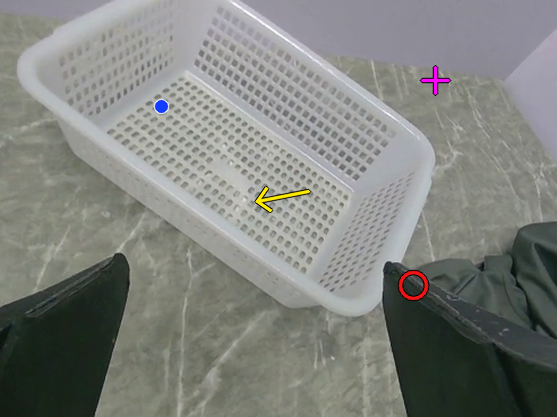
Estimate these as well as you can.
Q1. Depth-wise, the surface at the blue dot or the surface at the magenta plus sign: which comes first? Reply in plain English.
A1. That would be the surface at the blue dot.

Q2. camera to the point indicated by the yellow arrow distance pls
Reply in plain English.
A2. 0.491 meters.

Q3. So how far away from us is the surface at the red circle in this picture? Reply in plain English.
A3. The depth is 0.119 meters.

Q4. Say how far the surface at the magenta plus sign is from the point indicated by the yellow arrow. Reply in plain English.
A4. About 0.482 meters, straight-line.

